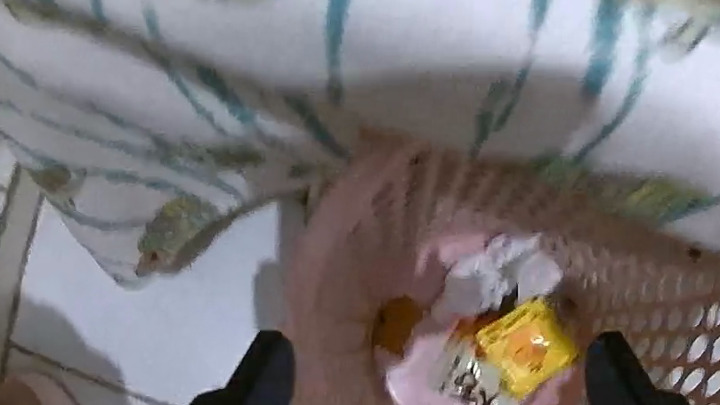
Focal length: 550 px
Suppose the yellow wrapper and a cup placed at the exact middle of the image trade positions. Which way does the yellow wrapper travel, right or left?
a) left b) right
a)
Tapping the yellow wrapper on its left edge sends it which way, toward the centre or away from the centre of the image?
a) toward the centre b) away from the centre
b)
